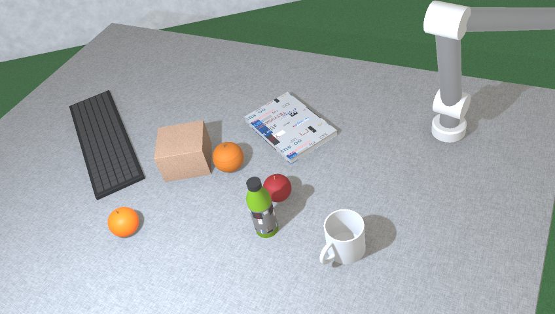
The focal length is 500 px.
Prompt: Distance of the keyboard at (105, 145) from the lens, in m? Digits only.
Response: 1.39

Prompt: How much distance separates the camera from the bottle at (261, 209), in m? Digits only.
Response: 1.04

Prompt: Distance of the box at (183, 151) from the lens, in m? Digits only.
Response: 1.22

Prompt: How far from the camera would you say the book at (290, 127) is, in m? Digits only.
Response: 1.32

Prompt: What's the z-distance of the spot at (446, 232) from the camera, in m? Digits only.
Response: 1.05

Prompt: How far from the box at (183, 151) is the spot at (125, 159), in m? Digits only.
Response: 0.22

